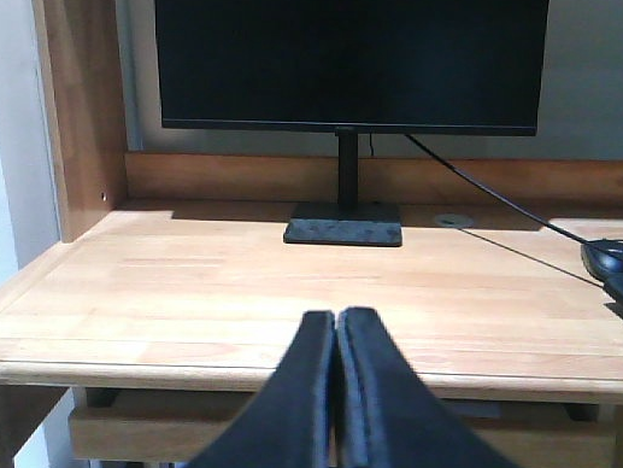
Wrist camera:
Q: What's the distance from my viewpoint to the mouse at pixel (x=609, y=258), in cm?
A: ~74 centimetres.
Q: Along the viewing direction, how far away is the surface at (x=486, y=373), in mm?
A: ~557 millimetres.
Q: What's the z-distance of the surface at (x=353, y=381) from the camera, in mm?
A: ~95 millimetres.
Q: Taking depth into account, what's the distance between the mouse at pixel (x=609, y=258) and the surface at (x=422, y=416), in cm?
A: ~75 centimetres.
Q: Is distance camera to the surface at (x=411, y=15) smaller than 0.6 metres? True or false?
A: False.
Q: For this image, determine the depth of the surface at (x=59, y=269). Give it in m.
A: ~0.78 metres.
